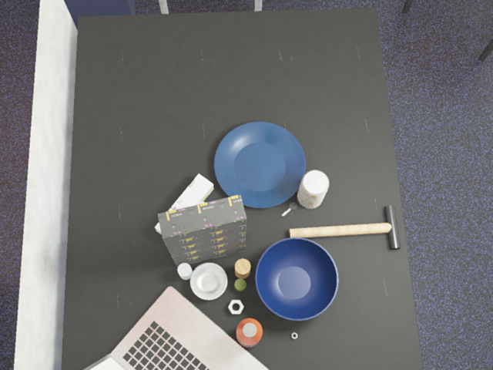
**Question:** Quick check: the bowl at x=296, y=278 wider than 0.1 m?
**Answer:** yes

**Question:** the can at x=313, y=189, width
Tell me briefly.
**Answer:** The true width of the can at x=313, y=189 is 0.06 m.

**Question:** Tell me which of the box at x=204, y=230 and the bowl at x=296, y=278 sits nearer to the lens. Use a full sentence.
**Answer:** In the comparison between the box at x=204, y=230 and the bowl at x=296, y=278, the closer to the camera is the box.

